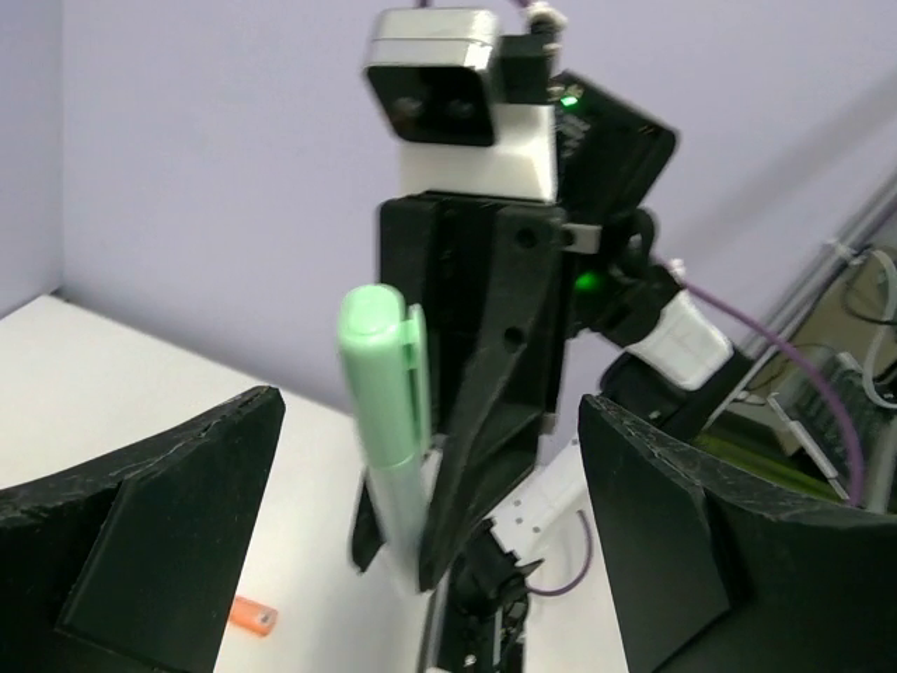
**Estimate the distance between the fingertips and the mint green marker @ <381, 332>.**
1.5 inches

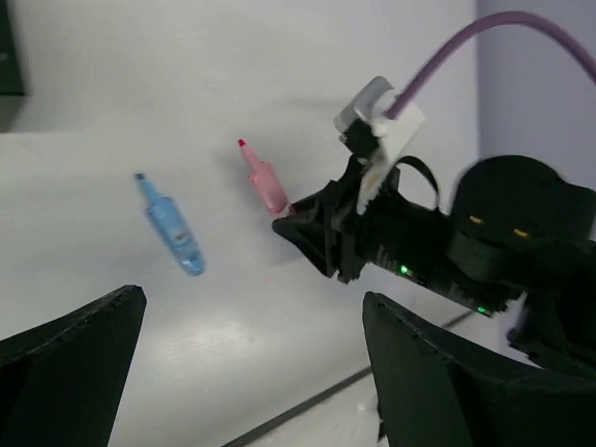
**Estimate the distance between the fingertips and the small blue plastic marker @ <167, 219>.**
9.9 inches

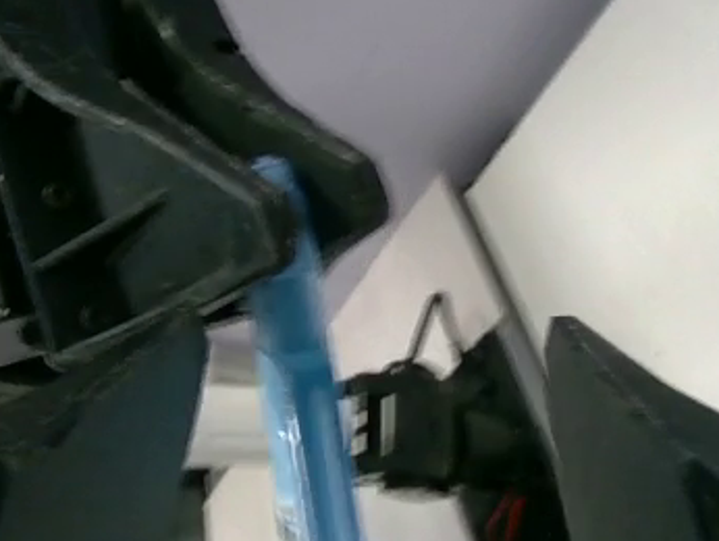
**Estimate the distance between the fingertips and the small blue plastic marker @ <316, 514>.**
1.4 inches

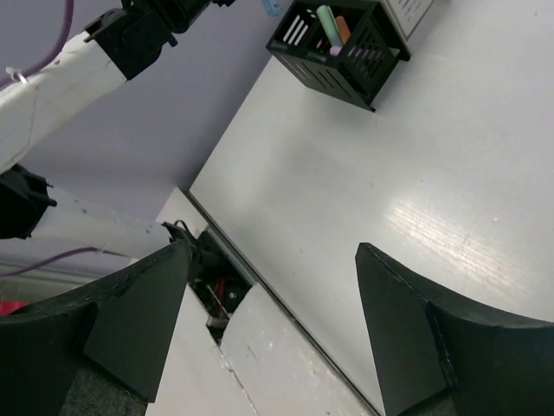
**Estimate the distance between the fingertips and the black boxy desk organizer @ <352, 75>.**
17.3 inches

